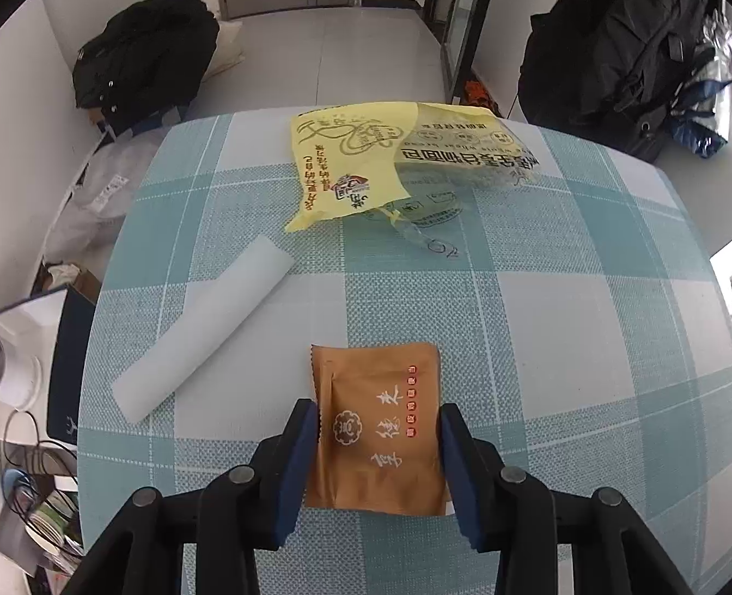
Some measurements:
Q: I want to know how far pixel column 430, row 318 is from the camera. Give it in cm.
A: 14.1 cm.
Q: Can you tell how far the brown snack packet @ column 375, row 377 is from the camera? Give it in cm.
A: 11.9 cm.
Q: How far away does the yellow plastic bag @ column 353, row 160 sit from the point where this was shot? Give it in cm.
A: 14.6 cm.
Q: Report the depth difference of pixel column 188, row 139 with respect to pixel column 368, row 286. Give it in cm.
A: 4.5 cm.
Q: Quick check: how far is pixel column 368, row 286 from the white foam strip @ column 200, row 334? Give it in cm.
A: 7.4 cm.
Q: How far from pixel column 430, row 318 is the yellow plastic bag @ column 353, row 160? Give it in cm.
A: 7.9 cm.
Q: Pixel column 133, row 406 nearer to the lens than the checked table @ column 566, row 339? Answer yes or no.
A: Yes.
Q: Tell me the distance from the viewpoint to the white foam strip @ column 200, row 334. Give it in cm.
A: 12.3 cm.
